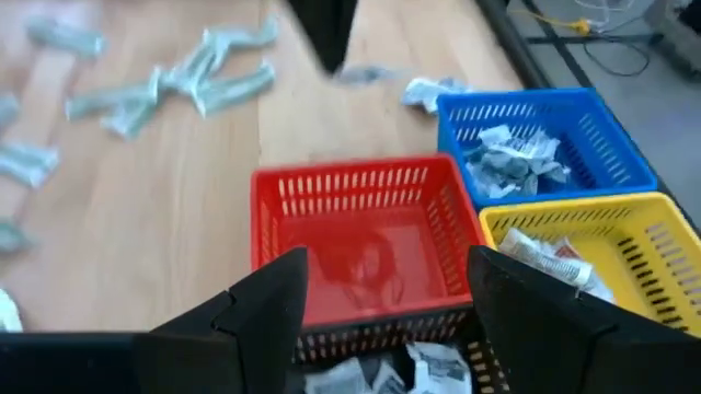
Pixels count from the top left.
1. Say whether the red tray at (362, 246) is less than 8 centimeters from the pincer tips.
No
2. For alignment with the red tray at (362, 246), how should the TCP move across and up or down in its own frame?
0.3 centimeters to the left, 8.1 centimeters down
